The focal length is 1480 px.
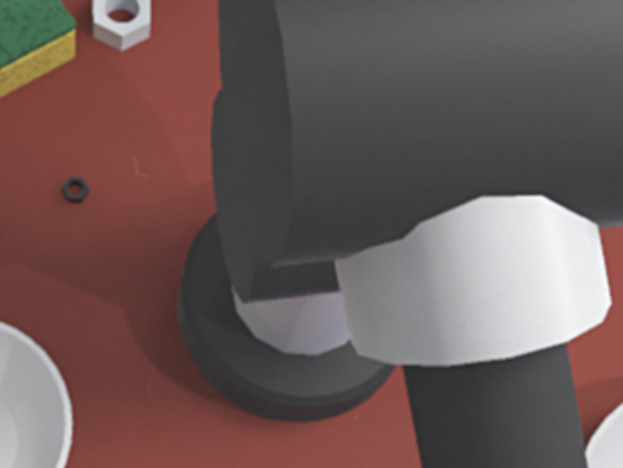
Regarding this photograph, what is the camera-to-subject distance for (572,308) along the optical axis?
39.2 cm

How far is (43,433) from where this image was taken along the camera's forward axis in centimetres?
73.1

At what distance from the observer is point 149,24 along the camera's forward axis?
83.3 cm

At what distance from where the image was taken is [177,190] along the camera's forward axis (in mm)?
812

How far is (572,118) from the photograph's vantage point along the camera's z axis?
0.369 meters

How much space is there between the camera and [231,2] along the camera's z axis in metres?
0.408
